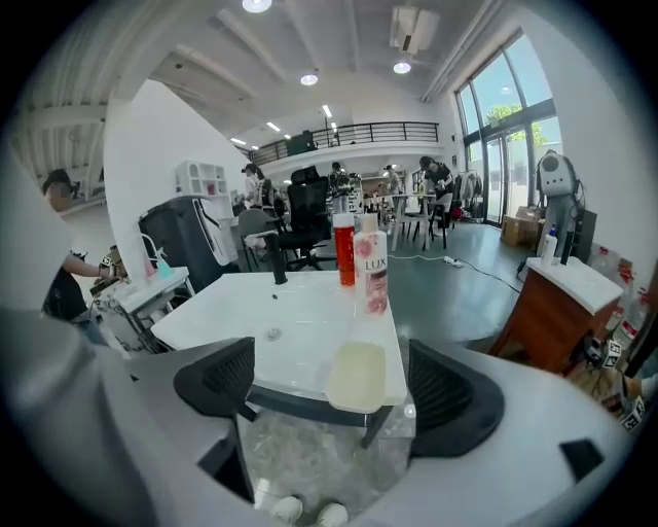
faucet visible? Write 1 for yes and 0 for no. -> 0
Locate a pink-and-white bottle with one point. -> x=370, y=271
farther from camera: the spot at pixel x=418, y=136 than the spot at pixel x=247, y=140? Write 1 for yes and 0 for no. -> 0
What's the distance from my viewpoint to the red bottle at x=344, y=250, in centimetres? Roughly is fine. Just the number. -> 42
